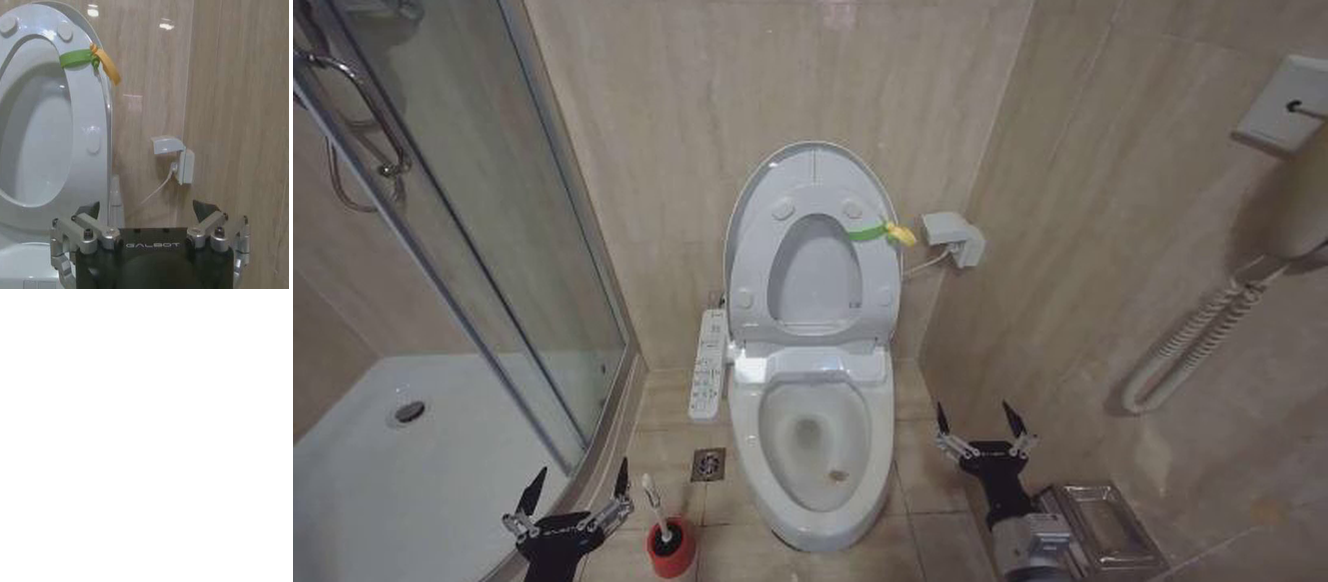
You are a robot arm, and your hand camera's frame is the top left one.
**Question:** What's the distance from my viewpoint to the spot at (x=267, y=216)? Report lengths in metres.
**Answer:** 0.399

**Question:** i need the depth for the lid located at (x=29, y=138)
Report lengths in metres.
**Answer:** 0.522

**Question:** What distance separates the spot at (x=273, y=238) from the camera? Report lengths in metres.
**Answer:** 0.382

**Question:** Give me the range from the camera to the spot at (x=279, y=53). Report lengths in metres.
**Answer:** 0.394

